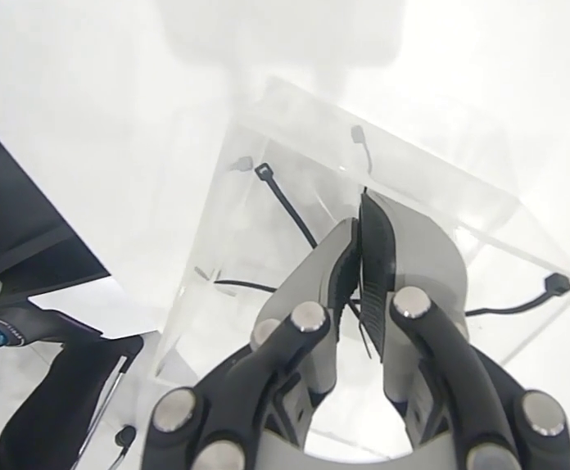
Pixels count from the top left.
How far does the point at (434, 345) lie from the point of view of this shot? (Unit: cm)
7.3 cm
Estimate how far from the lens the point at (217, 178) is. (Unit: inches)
5.2 in
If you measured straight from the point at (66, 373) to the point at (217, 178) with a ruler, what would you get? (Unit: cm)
93.0 cm
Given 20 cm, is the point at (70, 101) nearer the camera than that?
yes
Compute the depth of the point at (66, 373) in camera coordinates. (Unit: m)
0.904 m
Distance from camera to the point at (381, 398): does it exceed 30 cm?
no
